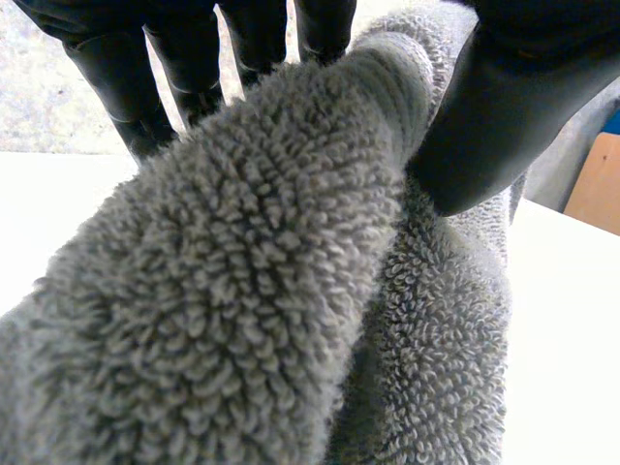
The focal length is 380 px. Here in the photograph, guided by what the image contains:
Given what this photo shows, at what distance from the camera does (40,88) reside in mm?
585

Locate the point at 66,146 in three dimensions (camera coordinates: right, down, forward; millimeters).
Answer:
(-408, -149, 629)

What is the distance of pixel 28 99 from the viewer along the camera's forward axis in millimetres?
584

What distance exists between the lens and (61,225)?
399mm

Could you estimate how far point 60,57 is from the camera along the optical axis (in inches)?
22.82

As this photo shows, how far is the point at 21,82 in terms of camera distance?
573 mm

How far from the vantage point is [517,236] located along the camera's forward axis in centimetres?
55.6

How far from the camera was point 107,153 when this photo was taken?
65.9 centimetres

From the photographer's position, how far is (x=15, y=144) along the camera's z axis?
59.9 centimetres

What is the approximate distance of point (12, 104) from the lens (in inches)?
22.78
